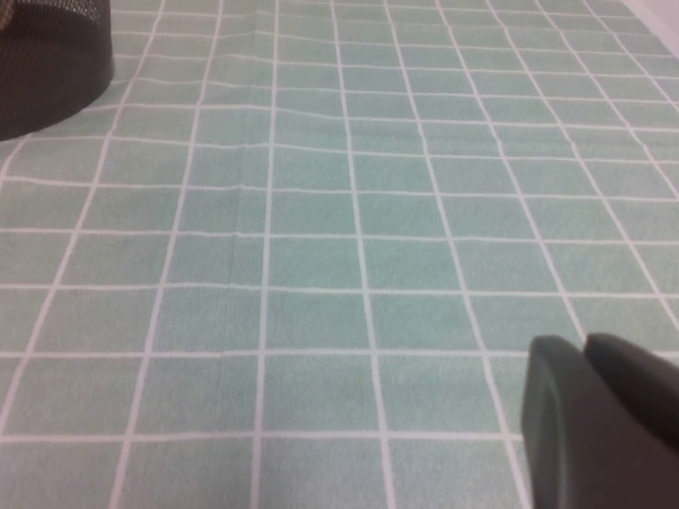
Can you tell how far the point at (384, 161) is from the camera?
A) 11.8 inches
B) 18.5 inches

B) 18.5 inches

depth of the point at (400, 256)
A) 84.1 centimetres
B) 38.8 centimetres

B) 38.8 centimetres

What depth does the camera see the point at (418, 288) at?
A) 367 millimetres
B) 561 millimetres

A) 367 millimetres

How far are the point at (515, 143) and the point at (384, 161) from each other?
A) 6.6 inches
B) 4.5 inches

B) 4.5 inches

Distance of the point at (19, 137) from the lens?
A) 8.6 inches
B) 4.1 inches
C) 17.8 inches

C) 17.8 inches

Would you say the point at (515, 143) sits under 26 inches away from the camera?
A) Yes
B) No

A) Yes

